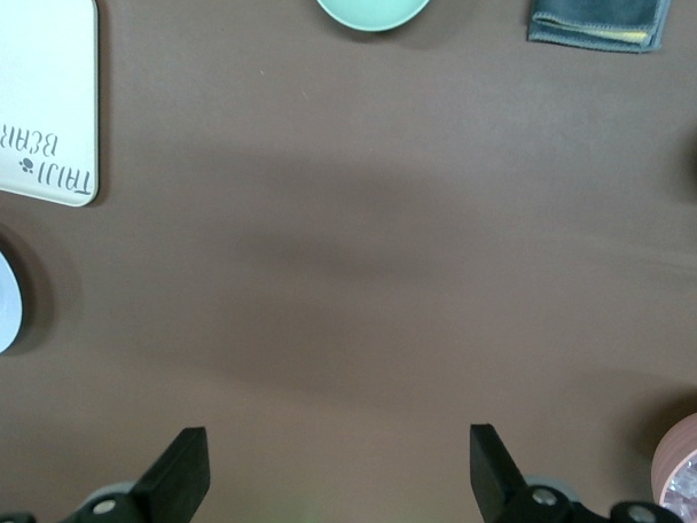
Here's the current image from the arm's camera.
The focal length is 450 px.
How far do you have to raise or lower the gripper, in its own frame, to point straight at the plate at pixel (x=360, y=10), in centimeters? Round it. 29 cm up
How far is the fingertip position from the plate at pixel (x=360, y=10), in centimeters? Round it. 43 cm
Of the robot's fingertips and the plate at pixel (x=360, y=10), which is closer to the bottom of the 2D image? the robot's fingertips
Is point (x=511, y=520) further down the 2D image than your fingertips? yes
